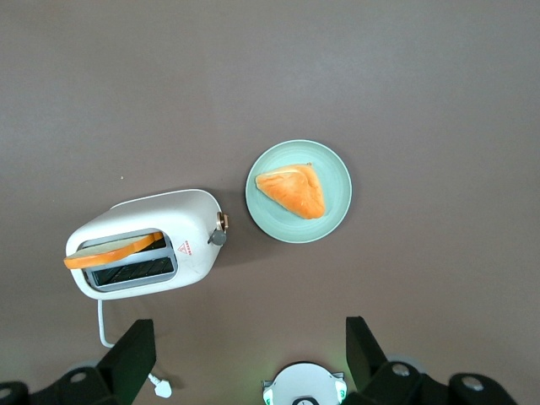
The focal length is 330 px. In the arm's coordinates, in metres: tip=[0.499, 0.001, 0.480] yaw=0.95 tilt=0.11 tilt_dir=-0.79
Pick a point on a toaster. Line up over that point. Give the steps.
Toaster: at (181, 222)
Spot straight below the gripper: (273, 173)
Offset right in the image ≈ -0.137 m
Offset up in the image ≈ -0.051 m
Image right, in the arm's axes = (cos(yaw), sin(yaw)) = (cos(0.95), sin(0.95)) = (0.582, 0.813)
Image up, in the arm's axes = (-sin(yaw), cos(yaw)) = (-0.813, 0.582)
Move = offset right × image right + offset up × image up = -0.137 × (0.582, 0.813) + (-0.051) × (-0.813, 0.582) = (-0.038, -0.141) m
New position = tip + move = (0.499, 0.001) + (-0.038, -0.141) = (0.461, -0.140) m
Distance to move = √((-0.038)² + (-0.141)²) = 0.146 m
Lined up to begin with (within 0.02 m)? 0.146 ≥ 0.02, so no
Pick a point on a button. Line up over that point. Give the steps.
Button: at (216, 239)
Spot straight below the gripper: (273, 173)
Offset right in the image ≈ -0.090 m
Offset up in the image ≈ -0.085 m
Image right, in the arm's axes = (cos(yaw), sin(yaw)) = (cos(0.95), sin(0.95)) = (0.582, 0.813)
Image up, in the arm's axes = (-sin(yaw), cos(yaw)) = (-0.813, 0.582)
Move = offset right × image right + offset up × image up = -0.090 × (0.582, 0.813) + (-0.085) × (-0.813, 0.582) = (0.017, -0.123) m
New position = tip + move = (0.499, 0.001) + (0.017, -0.123) = (0.516, -0.122) m
Distance to move = √(0.017² + (-0.123)²) = 0.124 m
Lined up to begin with (within 0.02 m)? 0.124 ≥ 0.02, so no
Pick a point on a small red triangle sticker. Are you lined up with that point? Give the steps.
Small red triangle sticker: at (186, 247)
Spot straight below the gripper: (273, 173)
Offset right in the image ≈ -0.131 m
Offset up in the image ≈ -0.090 m
Image right, in the arm's axes = (cos(yaw), sin(yaw)) = (cos(0.95), sin(0.95)) = (0.582, 0.813)
Image up, in the arm's axes = (-sin(yaw), cos(yaw)) = (-0.813, 0.582)
Move = offset right × image right + offset up × image up = -0.131 × (0.582, 0.813) + (-0.090) × (-0.813, 0.582) = (-0.003, -0.159) m
New position = tip + move = (0.499, 0.001) + (-0.003, -0.159) = (0.496, -0.158) m
Distance to move = √((-0.003)² + (-0.159)²) = 0.159 m
Lined up (within 0.02 m)? 0.159 ≥ 0.02, so no
